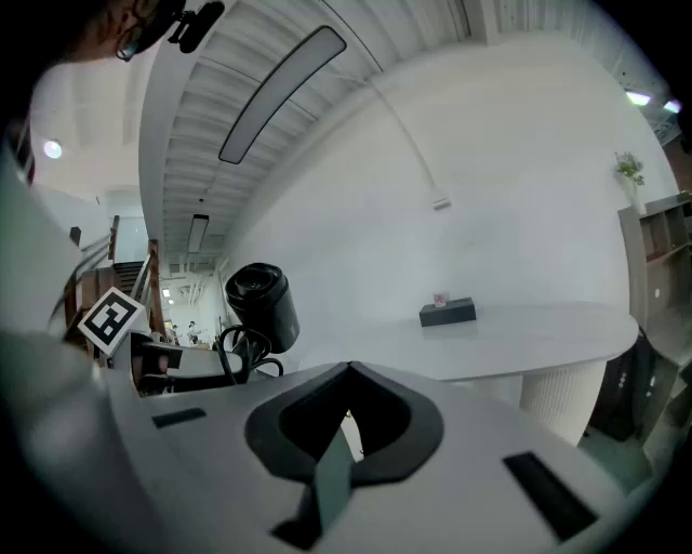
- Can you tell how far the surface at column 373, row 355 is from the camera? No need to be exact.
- The depth is 40 inches.
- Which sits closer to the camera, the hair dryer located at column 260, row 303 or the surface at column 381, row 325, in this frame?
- It's the hair dryer located at column 260, row 303.
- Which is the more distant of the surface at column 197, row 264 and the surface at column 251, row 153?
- Probably the surface at column 197, row 264.
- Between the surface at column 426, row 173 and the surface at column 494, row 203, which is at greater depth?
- I think the surface at column 426, row 173.
